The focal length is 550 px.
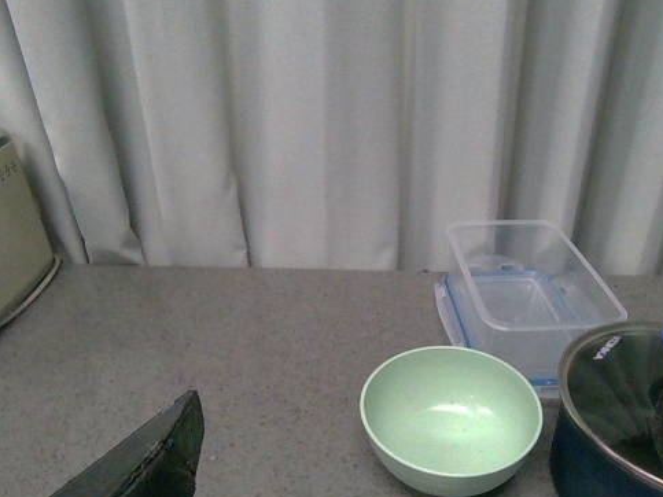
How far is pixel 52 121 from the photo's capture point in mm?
621

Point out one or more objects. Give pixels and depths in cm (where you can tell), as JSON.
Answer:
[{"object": "lidded pot", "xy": [619, 488], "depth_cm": 31.7}, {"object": "clear box", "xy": [530, 282]}, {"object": "green bowl", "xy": [453, 419], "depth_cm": 44.9}]

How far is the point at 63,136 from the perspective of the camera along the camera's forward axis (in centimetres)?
62.8

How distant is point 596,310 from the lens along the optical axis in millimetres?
538

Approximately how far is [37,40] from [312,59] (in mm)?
274

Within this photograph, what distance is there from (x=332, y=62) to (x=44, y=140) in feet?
1.137

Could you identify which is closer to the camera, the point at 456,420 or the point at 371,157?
the point at 456,420

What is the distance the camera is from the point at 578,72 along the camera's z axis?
0.577 meters

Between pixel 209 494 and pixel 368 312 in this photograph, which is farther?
pixel 368 312

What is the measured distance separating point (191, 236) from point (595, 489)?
537 millimetres

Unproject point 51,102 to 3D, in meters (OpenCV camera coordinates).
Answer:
(-0.296, -0.154, 0.609)

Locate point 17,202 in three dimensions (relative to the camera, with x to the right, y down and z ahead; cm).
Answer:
(-35.6, -5.1, 65.0)

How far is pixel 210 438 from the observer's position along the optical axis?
46.3 centimetres

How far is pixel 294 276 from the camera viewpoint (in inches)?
28.13

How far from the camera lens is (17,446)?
0.470 meters

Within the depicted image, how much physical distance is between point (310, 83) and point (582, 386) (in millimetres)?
410

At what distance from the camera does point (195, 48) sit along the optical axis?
590 millimetres

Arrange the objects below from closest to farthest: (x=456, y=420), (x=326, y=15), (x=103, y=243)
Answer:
(x=456, y=420) → (x=326, y=15) → (x=103, y=243)
